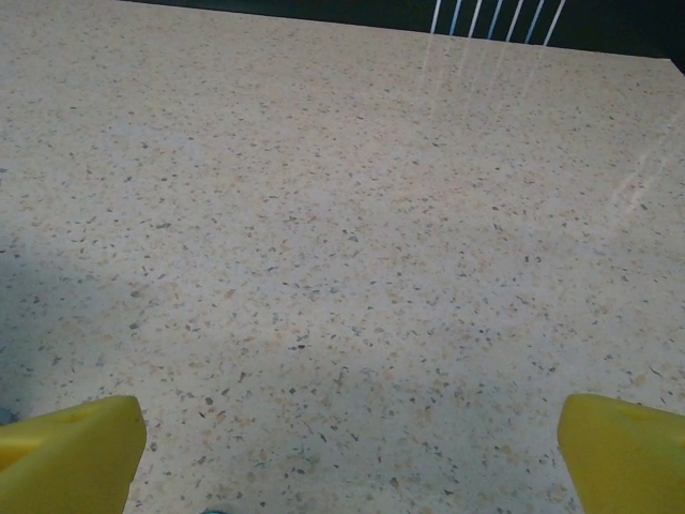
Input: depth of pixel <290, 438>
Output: 159 mm
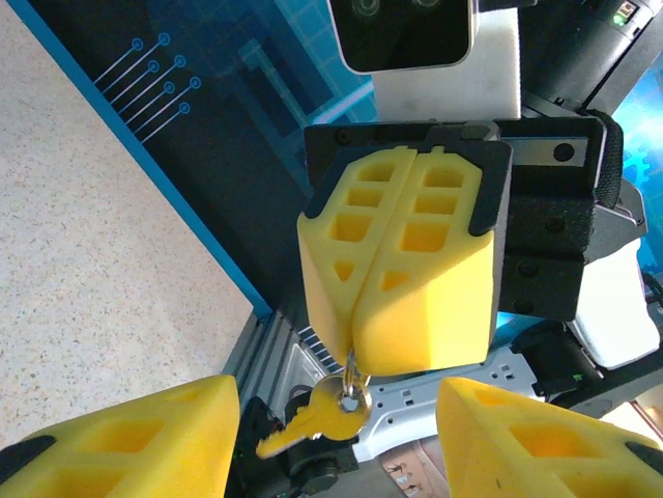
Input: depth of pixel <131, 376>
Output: 401 mm
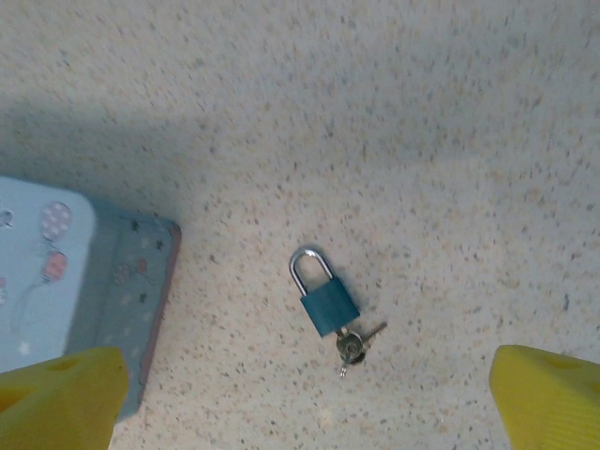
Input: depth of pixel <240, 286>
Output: 217 mm
